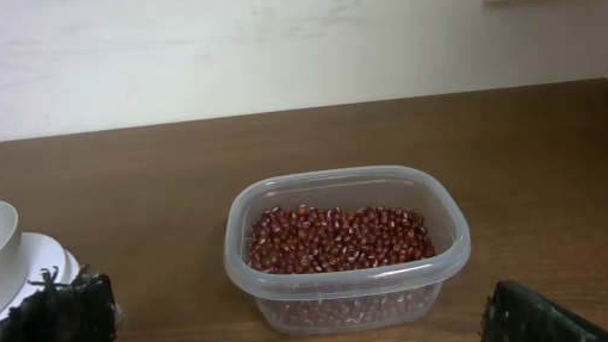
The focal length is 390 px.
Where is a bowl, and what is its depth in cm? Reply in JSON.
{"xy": [326, 303], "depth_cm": 24.3}
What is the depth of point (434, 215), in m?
0.285
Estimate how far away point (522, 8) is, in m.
0.585
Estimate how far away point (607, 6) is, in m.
0.594
